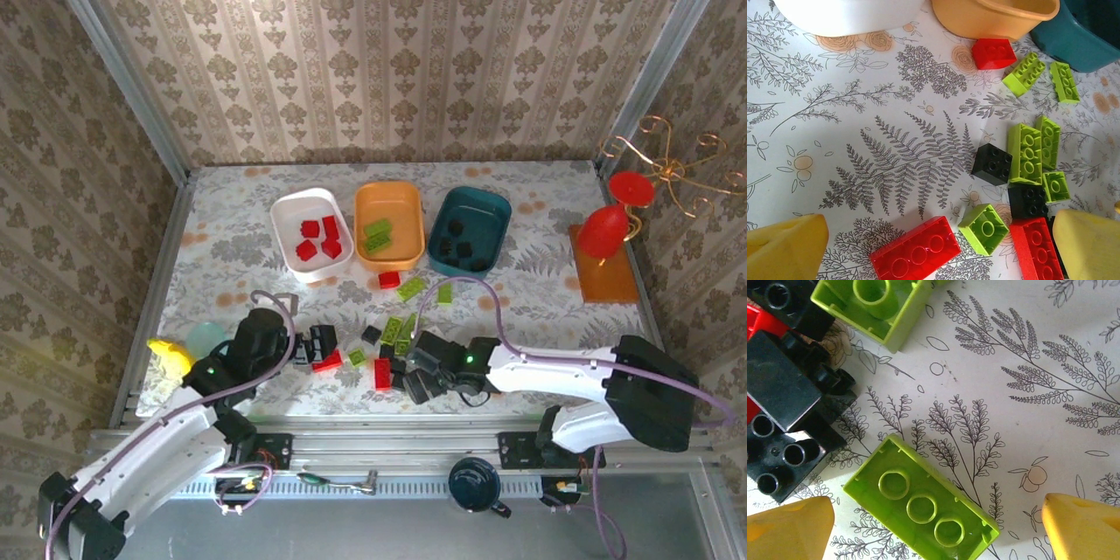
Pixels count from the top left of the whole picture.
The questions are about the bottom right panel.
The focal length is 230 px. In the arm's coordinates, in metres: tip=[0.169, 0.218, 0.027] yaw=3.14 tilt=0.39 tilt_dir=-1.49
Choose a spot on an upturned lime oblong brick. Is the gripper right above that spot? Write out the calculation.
Upturned lime oblong brick: pixel (922, 504)
Where the gripper would land: (938, 496)
Offset right in the picture ≈ -0.008 m
Offset up in the picture ≈ -0.004 m
Picture right, in the arm's axes = (cos(yaw), sin(yaw)) = (cos(3.14), sin(3.14)) = (-1.000, 0.002)
Picture up, in the arm's axes = (-sin(yaw), cos(yaw)) = (-0.002, -1.000)
Move = offset right × picture right + offset up × picture up = -0.008 × (-1.000, 0.002) + (-0.004) × (-0.002, -1.000) = (0.008, 0.004) m
Goal = tip + move = (0.169, 0.218) + (0.008, 0.004) = (0.177, 0.222) m
Length of the move = √(0.008² + 0.004²) = 0.009 m
Lined up (within 0.02 m)? 0.009 < 0.02, so yes
